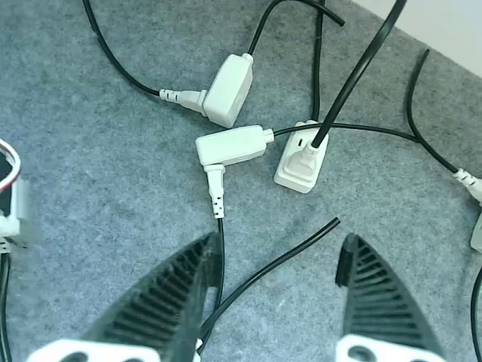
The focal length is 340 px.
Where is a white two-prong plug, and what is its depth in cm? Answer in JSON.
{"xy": [300, 164], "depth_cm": 23.8}
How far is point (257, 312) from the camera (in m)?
0.247
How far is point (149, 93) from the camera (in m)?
0.279
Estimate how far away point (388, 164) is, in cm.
28.5
